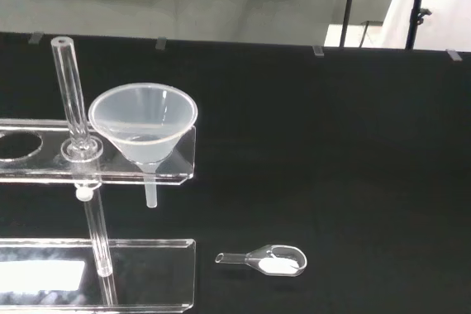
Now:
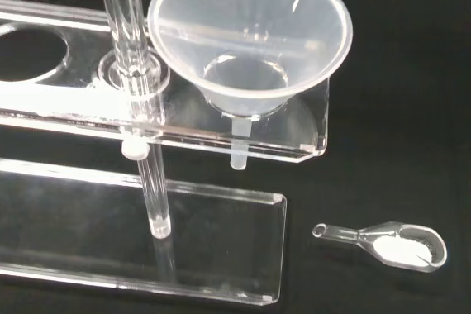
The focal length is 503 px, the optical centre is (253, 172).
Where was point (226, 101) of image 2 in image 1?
[134, 149]
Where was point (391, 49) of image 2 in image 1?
[266, 141]
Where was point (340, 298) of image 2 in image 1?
[237, 301]
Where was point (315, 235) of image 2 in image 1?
[216, 261]
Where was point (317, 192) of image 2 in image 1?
[218, 236]
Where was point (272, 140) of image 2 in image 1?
[165, 172]
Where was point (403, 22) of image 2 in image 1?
[273, 123]
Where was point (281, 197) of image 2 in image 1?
[192, 241]
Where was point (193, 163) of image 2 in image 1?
[127, 227]
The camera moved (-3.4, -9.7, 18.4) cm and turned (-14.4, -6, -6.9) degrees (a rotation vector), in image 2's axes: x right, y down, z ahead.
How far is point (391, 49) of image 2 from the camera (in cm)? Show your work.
Match in image 1: (266, 141)
Lens distortion: small
With the camera's turn undone = (266, 141) rotated by (14.4, 6, 6.9) degrees = (333, 14)
Disparity in x = 333 - 391 = -58 px
Pixels from centre = 333 - 253 = 80 px
Depth = (focal length * move right - pixels from centre * move ahead) / disparity = (503 * (-3.4) - 80 * 18.4) / (-58) = (-1710.2 - 1472) / (-58) = -3182.2 / (-58) = 54.9 cm
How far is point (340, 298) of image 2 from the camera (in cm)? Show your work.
Match in image 1: (237, 301)
Lens distortion: small
With the camera's turn undone = (237, 301) rotated by (14.4, 6, 6.9) degrees = (282, 172)
Disparity in y = 172 - 298 = -126 px
Pixels from centre = 172 - 172 = 0 px
Depth = (focal length * move down - pixels from centre * move ahead) / disparity = (503 * (-9.7) - 0 * 18.4) / (-126) = (-4879.1 - 0) / (-126) = -4879.1 / (-126) = 38.7 cm
